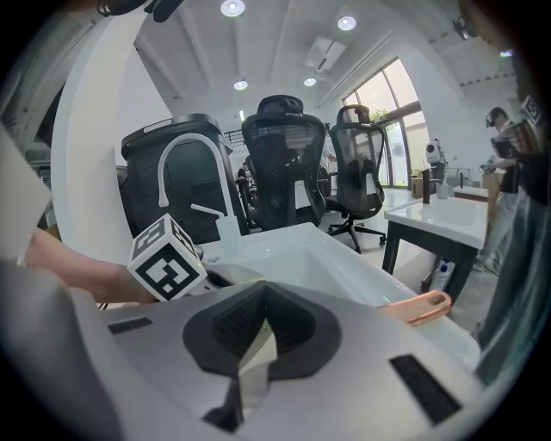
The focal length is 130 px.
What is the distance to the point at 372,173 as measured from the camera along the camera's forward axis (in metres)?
0.83

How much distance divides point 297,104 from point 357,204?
2.563 ft

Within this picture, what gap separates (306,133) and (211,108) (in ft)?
17.64

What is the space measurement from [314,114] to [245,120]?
5798 mm

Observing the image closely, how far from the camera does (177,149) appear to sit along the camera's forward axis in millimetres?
448

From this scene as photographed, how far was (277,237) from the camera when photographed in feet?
1.31

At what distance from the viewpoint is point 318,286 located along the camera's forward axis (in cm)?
24.6

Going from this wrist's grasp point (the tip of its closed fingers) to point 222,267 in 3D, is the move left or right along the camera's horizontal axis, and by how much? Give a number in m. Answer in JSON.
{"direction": "left", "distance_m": 0.114}

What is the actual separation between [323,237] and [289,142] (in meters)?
0.55

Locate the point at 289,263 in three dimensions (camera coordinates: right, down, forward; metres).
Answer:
(0.051, 0.117, 0.333)

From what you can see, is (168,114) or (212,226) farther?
(168,114)

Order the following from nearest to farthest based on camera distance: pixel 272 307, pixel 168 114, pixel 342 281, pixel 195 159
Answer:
1. pixel 272 307
2. pixel 342 281
3. pixel 195 159
4. pixel 168 114

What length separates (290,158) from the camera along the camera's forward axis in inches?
26.27

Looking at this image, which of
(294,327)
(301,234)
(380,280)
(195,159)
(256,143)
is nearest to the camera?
(294,327)

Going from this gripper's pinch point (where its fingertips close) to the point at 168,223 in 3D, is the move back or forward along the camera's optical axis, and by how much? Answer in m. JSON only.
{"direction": "forward", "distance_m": 0.023}

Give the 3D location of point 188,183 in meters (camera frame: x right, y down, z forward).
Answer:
(-0.347, -0.155, 0.491)

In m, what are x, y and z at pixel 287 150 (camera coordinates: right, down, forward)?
(0.095, -0.372, 0.648)

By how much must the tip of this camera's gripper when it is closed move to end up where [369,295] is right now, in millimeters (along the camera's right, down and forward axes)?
(148, 54, 35)

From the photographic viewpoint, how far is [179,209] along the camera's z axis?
1.625ft

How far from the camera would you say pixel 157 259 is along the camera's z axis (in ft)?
0.34

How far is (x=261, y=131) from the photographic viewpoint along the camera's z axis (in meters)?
0.58

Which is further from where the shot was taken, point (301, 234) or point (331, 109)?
point (331, 109)

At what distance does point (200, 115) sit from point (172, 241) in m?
0.58

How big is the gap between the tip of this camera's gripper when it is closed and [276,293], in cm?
2.3

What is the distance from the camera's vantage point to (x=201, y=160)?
496 mm

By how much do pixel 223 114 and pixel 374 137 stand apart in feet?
17.29
